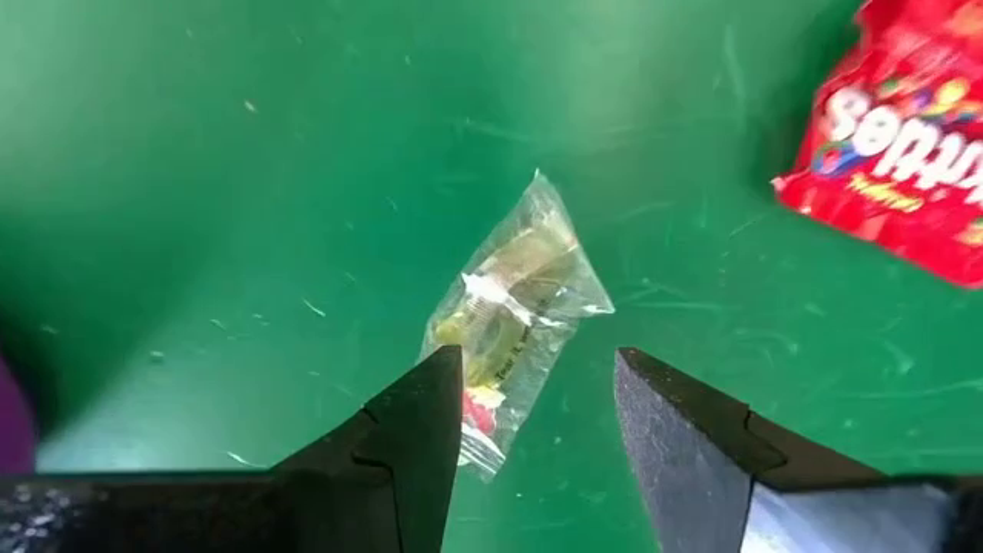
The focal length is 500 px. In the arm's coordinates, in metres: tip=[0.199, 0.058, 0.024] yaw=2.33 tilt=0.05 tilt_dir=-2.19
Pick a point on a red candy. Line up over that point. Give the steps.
Red candy: pixel (885, 177)
Going straight down, the gripper lands at: (536, 336)
Gap right in the image ~ 0.085 m
Gap up in the image ~ 0.039 m
Image right, in the arm's axes = (cos(yaw), sin(yaw)) = (cos(2.33), sin(2.33)) = (-0.688, 0.725)
Image up, in the arm's axes = (-sin(yaw), cos(yaw)) = (-0.725, -0.688)
Move = gap right * image right + gap up * image up = 0.085 * (-0.688, 0.725) + 0.039 * (-0.725, -0.688) = (-0.087, 0.035) m
Target = tip + move = (0.199, 0.058) + (-0.087, 0.035) = (0.112, 0.093) m
Length of the move = sqrt((-0.087)**2 + 0.035**2) = 0.094 m
Lined up to begin with (within 0.02 m)? 0.094 >= 0.02, so no
